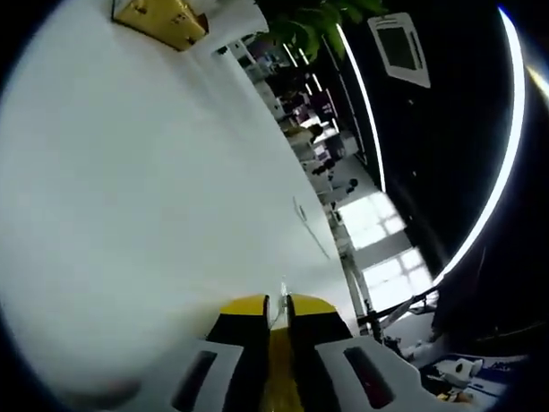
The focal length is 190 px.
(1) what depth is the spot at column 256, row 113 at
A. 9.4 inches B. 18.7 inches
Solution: B
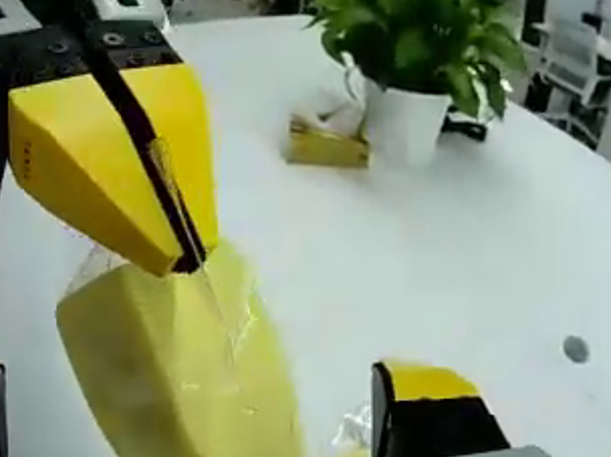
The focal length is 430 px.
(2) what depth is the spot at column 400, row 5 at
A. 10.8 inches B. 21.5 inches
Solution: B
